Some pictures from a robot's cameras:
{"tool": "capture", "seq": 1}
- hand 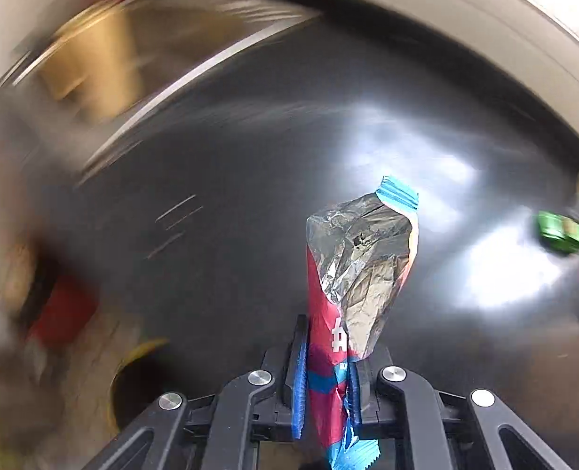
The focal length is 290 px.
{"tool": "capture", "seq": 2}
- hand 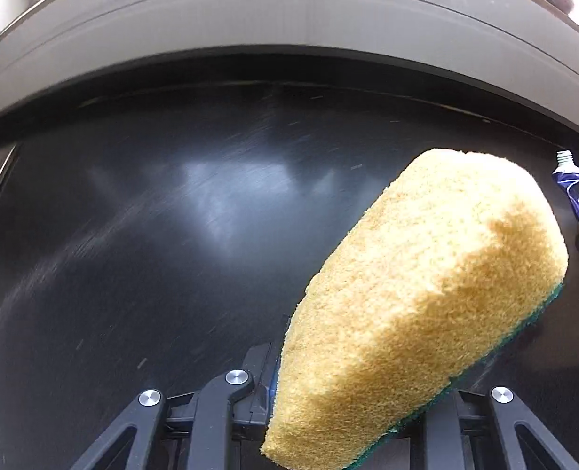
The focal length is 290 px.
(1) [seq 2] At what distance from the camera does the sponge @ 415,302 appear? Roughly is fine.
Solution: 47 millimeters
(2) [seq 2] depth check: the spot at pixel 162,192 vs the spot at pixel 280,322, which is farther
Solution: the spot at pixel 162,192
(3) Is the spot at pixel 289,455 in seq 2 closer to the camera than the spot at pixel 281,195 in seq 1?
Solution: yes
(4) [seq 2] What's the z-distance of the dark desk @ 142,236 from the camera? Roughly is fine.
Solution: 191 millimeters
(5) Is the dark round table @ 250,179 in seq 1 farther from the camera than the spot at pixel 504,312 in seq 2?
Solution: yes
